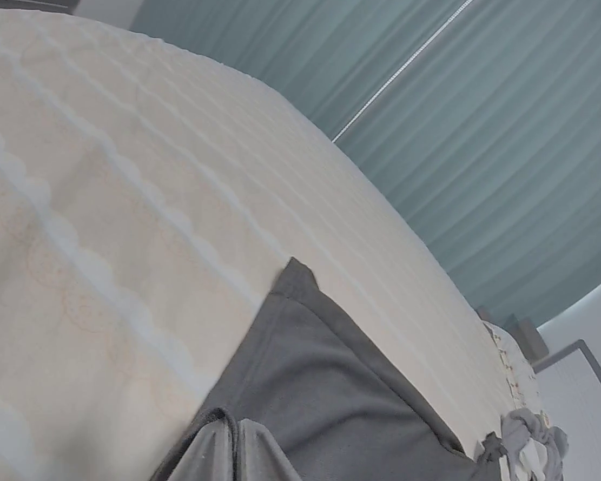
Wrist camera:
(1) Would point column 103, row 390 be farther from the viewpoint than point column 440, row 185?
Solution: No.
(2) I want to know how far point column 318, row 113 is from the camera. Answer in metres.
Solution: 1.59 metres.
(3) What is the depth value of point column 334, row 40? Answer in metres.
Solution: 1.45 metres.
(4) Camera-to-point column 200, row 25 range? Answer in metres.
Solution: 1.57 metres.
